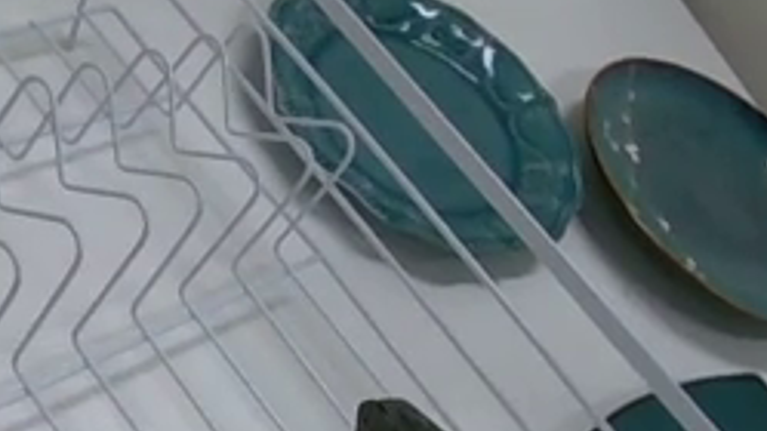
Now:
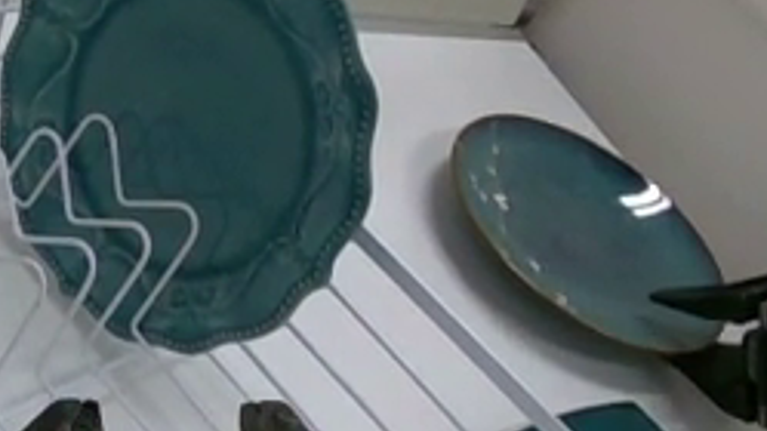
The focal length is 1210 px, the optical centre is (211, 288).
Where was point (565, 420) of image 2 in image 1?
[687, 390]
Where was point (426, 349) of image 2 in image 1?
[541, 305]
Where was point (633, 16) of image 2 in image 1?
out of view
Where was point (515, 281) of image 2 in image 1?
[638, 235]
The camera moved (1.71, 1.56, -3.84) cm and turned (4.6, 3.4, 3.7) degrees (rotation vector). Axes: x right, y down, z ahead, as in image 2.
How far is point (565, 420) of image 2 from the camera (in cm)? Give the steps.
In image 1: (687, 390)
Lens distortion: small
Without the rotation = (687, 390) rotated by (-4.6, -3.4, -3.7) degrees = (618, 457)
Disparity in x = 618 - 565 = 53 px
Pixels from centre = 618 - 211 = 407 px
Depth = (focal length · move right - pixels from centre · move ahead) / disparity = (1210 · 1.71 - 407 · (-3.84)) / 53 = (2069.1 - (-1562.88)) / 53 = 3631.98 / 53 = 68.5 cm
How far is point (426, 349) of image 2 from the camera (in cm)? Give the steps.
In image 1: (541, 305)
Lens distortion: small
Without the rotation = (541, 305) rotated by (-4.6, -3.4, -3.7) degrees = (470, 383)
Disparity in x = 470 - 426 = 44 px
Pixels from centre = 470 - 211 = 259 px
Depth = (focal length · move right - pixels from centre · move ahead) / disparity = (1210 · 1.71 - 259 · (-3.84)) / 44 = (2069.1 - (-994.56)) / 44 = 3063.66 / 44 = 69.6 cm
